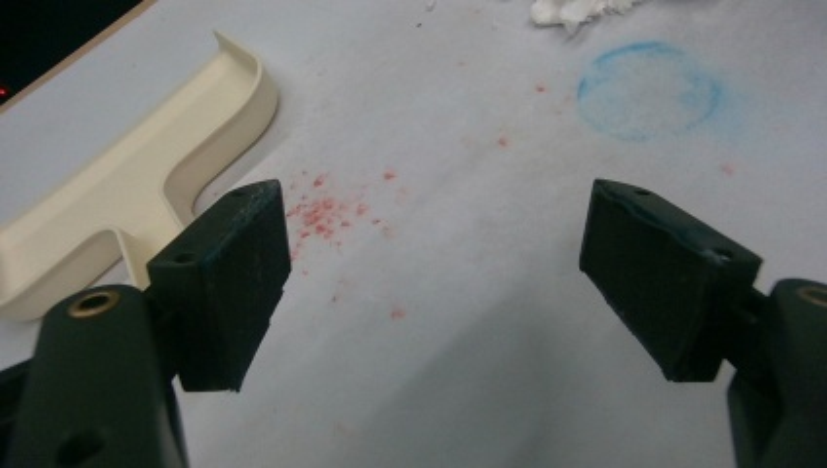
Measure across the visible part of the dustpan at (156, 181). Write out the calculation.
Real span ~ 15.7 cm
Endpoints: (6, 317), (271, 77)
Span in pixels = sqrt((271 - 6)**2 + (317 - 77)**2) = 358 px
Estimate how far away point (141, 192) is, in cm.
21.7
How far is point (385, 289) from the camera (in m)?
0.143
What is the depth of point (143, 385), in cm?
5.4
